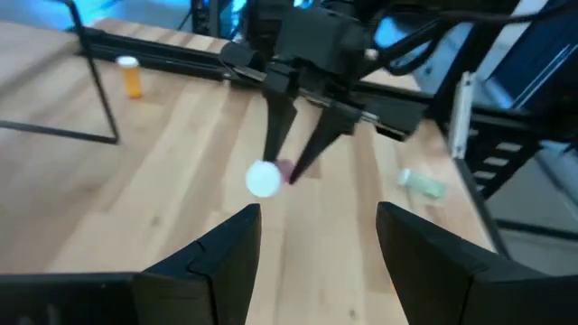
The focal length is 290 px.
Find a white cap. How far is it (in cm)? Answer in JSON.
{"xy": [264, 177], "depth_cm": 21.4}
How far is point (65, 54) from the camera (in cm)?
28.8
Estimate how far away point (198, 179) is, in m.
0.381
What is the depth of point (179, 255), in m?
0.067
